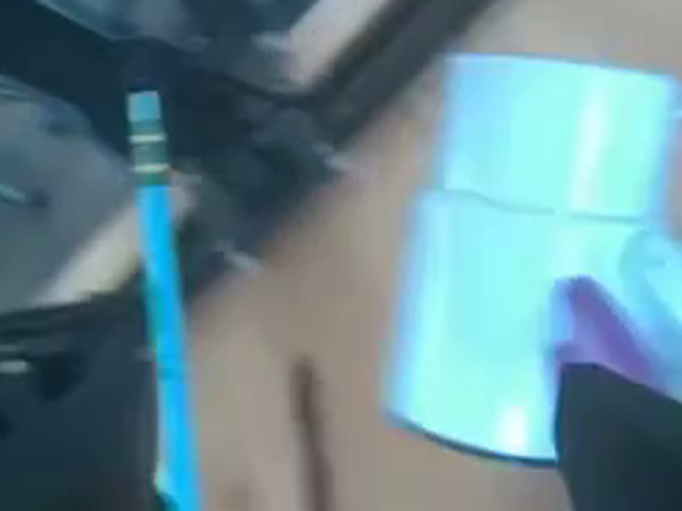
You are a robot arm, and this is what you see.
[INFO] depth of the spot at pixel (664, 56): 52 centimeters.
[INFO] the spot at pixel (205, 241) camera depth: 71 centimeters.
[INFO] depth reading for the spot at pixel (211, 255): 70 centimeters.
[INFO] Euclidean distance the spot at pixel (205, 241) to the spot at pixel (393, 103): 18 centimeters.
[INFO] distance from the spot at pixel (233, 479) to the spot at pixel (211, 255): 19 centimeters.
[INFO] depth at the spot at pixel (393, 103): 68 centimeters.
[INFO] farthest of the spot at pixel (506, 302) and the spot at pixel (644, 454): The spot at pixel (506, 302).
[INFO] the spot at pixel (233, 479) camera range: 59 centimeters.
